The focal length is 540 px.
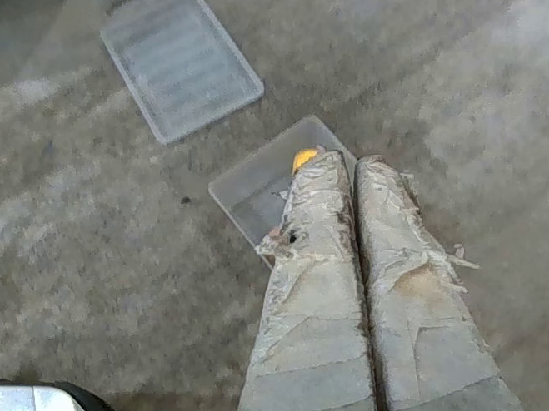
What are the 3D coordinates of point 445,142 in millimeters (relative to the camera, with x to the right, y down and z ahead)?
(254, -94, 785)

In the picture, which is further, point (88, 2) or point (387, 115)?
point (88, 2)

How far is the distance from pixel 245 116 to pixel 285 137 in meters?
0.115

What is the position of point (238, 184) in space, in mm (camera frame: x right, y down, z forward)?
(-53, -31, 789)

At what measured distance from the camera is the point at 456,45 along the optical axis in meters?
0.862

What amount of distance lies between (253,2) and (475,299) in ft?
2.040

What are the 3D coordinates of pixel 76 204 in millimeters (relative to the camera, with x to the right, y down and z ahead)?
(-291, -2, 802)

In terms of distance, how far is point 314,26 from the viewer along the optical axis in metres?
0.905

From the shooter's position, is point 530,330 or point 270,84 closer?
point 530,330

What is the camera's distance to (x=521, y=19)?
2.863 ft

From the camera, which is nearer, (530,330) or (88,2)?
(530,330)

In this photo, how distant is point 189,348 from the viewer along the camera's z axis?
69.5 centimetres

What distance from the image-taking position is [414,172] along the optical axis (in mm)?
756

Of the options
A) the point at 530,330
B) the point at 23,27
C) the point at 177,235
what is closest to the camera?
the point at 530,330

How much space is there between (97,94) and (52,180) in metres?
0.164

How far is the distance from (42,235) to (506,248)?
0.651m

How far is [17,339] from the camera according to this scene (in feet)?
2.374

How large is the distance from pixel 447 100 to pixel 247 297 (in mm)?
430

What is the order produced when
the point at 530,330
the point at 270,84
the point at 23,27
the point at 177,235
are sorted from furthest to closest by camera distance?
the point at 23,27, the point at 270,84, the point at 177,235, the point at 530,330

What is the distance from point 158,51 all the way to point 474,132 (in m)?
0.531

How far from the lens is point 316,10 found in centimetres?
92.2

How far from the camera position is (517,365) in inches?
25.27

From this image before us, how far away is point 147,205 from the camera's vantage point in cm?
78.9
